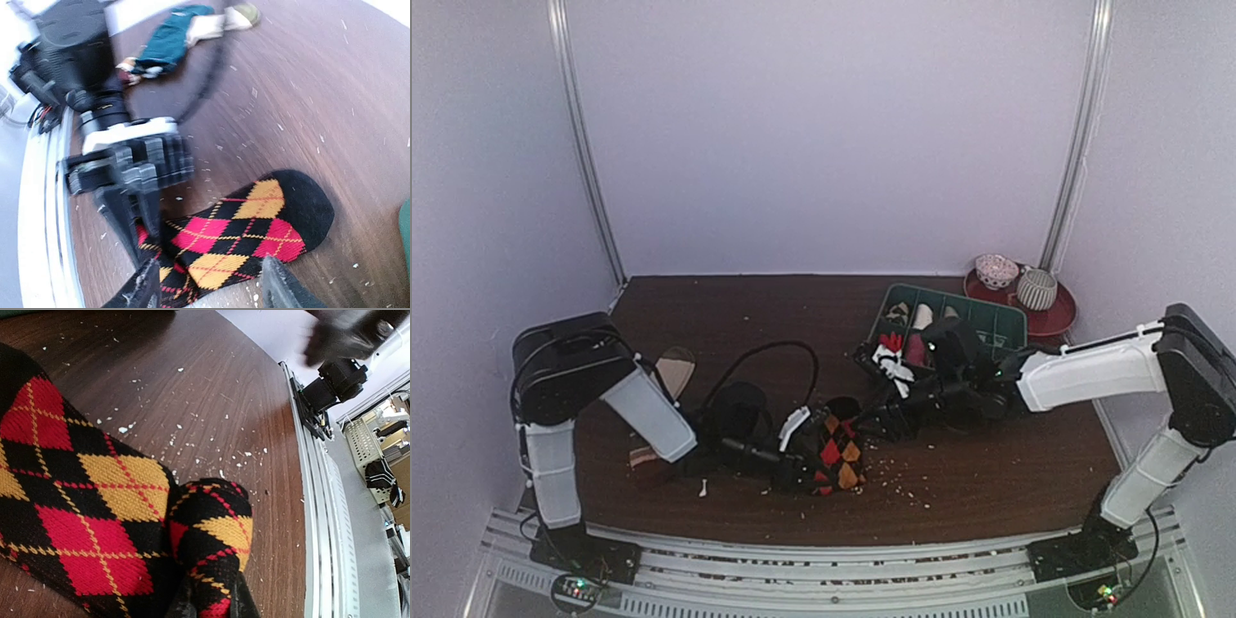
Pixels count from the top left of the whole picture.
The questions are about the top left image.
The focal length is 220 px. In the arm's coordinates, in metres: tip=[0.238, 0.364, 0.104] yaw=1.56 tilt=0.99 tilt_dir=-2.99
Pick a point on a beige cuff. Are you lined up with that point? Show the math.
Beige cuff: at (204, 27)
Where the gripper would land, going straight down: (234, 271)
Error right in the picture ≈ -0.025 m
Error up in the picture ≈ 0.390 m
Picture right, in the arm's axes = (cos(yaw), sin(yaw)) = (cos(1.56), sin(1.56)) = (0.011, 1.000)
Picture up, in the arm's axes = (-sin(yaw), cos(yaw)) = (-1.000, 0.011)
Move = error right × picture right + error up × picture up = -0.025 × (0.011, 1.000) + 0.390 × (-1.000, 0.011) = (-0.390, -0.021) m
Target = tip + move = (0.238, 0.364) + (-0.390, -0.021) = (-0.152, 0.343) m
Distance to move = √((-0.390)² + (-0.021)²) = 0.391 m
Lined up (within 0.02 m)? 0.391 ≥ 0.02, so no
